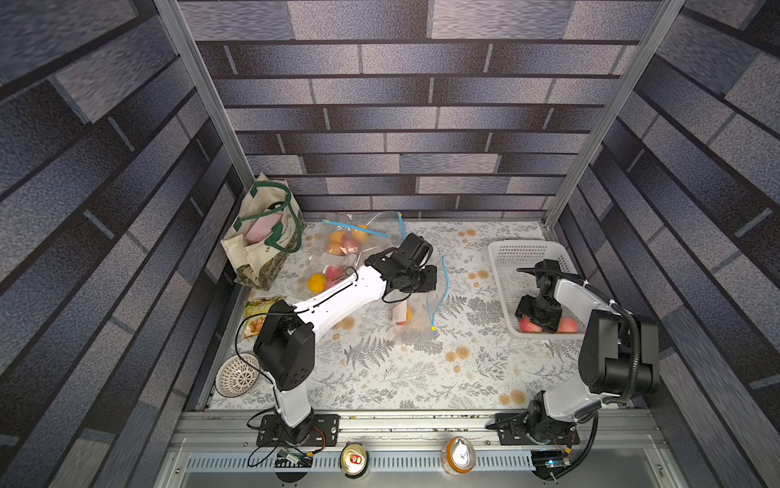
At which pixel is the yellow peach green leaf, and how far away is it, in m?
(360, 234), 1.101 m
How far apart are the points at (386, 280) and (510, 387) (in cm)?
53.0
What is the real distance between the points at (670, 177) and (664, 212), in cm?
8.4
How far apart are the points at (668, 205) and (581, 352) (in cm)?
49.3
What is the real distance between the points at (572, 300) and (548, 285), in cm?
9.4
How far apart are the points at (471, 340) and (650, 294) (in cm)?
48.7
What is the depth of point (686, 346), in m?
0.681
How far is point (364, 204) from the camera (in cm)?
121.9
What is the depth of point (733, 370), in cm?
58.9
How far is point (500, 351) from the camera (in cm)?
88.6
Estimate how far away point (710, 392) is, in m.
0.632
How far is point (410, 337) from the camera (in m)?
0.916
